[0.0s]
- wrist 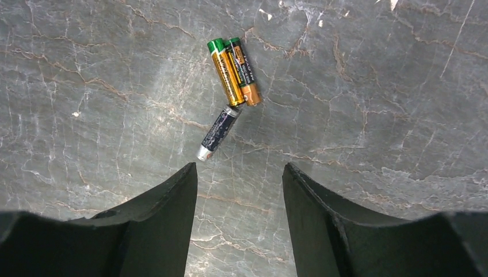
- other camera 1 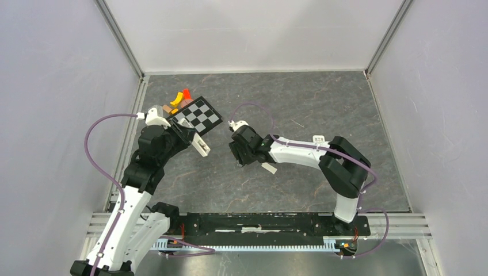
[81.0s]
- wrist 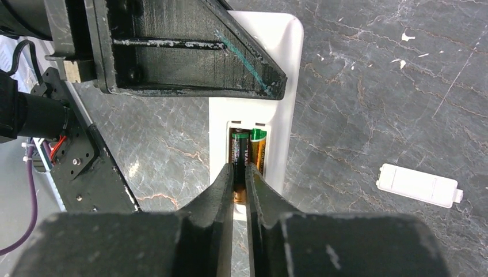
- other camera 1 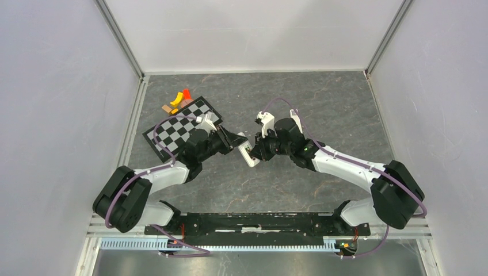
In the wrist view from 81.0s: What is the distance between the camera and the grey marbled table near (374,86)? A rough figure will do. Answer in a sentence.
The camera depth at the grey marbled table near (374,86) is 23 cm.
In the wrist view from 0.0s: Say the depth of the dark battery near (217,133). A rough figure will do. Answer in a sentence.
Relative to the camera, the dark battery near (217,133) sits at a depth of 17 cm.
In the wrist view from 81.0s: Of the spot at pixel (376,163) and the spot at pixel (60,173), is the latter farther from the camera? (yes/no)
yes
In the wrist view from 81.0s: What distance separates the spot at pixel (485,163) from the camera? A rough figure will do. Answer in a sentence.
The depth of the spot at pixel (485,163) is 20 cm.
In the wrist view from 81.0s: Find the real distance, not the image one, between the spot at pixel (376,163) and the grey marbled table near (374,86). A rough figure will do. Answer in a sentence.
The 3D distance between the spot at pixel (376,163) and the grey marbled table near (374,86) comes to 7 cm.
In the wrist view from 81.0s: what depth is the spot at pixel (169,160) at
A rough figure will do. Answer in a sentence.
The camera depth at the spot at pixel (169,160) is 32 cm.
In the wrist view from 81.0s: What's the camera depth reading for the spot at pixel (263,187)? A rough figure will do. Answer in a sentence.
The distance between the lens and the spot at pixel (263,187) is 10 cm.
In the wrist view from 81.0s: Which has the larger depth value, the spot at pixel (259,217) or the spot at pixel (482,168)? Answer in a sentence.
Seen from the camera, of the spot at pixel (259,217) and the spot at pixel (482,168) the further one is the spot at pixel (482,168).
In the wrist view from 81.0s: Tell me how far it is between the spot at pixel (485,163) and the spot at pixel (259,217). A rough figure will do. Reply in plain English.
Straight-line distance, the spot at pixel (485,163) to the spot at pixel (259,217): 23 cm.
